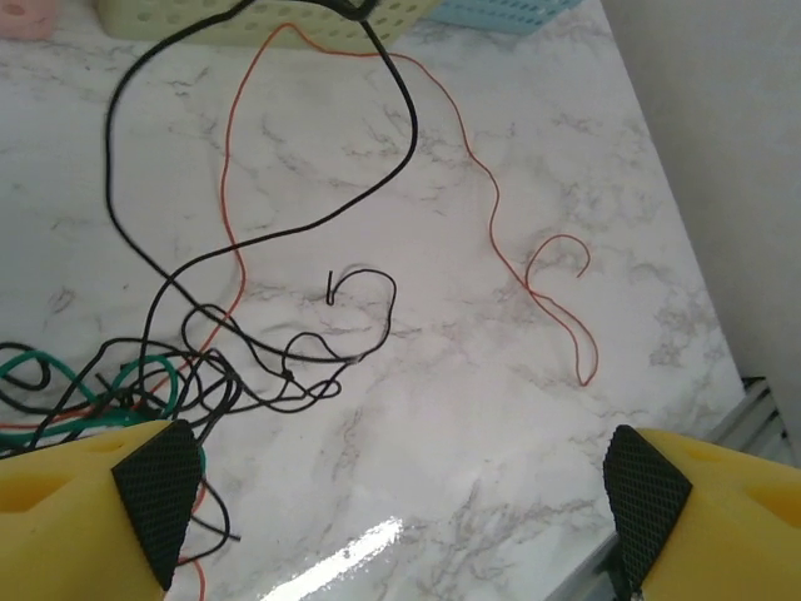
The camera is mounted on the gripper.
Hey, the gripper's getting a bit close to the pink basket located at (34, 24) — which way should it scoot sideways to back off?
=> right
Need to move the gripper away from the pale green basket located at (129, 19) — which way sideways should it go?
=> right
